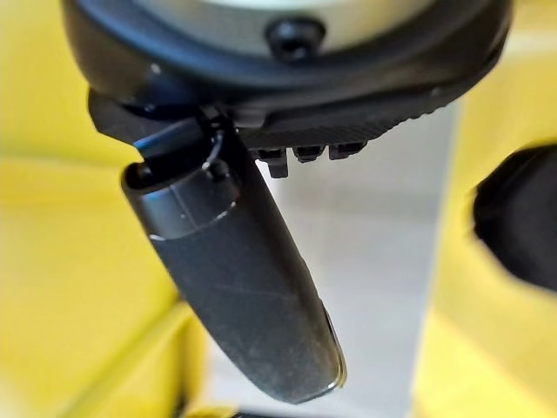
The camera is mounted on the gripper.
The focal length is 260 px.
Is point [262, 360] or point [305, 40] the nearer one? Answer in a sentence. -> Weighing point [262, 360] against point [305, 40] for camera distance, the nearer is point [305, 40].
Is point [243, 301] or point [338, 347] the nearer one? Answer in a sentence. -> Weighing point [243, 301] against point [338, 347] for camera distance, the nearer is point [243, 301].
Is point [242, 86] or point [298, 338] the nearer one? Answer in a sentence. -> Weighing point [242, 86] against point [298, 338] for camera distance, the nearer is point [242, 86].
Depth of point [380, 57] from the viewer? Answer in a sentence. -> In this image, the depth of point [380, 57] is roughly 44 mm.
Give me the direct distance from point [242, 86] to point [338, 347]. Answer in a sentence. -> The 3D distance between point [242, 86] and point [338, 347] comes to 84 mm.
